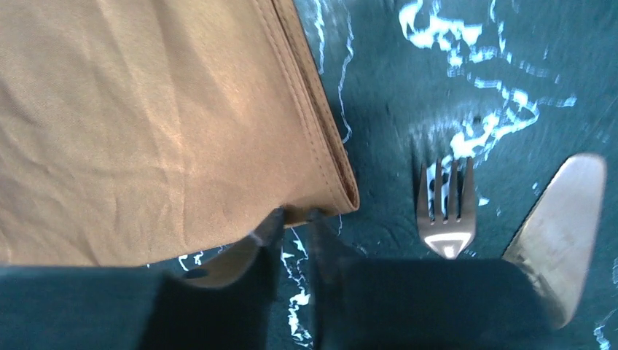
To line the gripper up with the fork located at (x=447, y=231), it needs to move 76 mm right.
The fork located at (x=447, y=231) lies at roughly 156 mm from the camera.
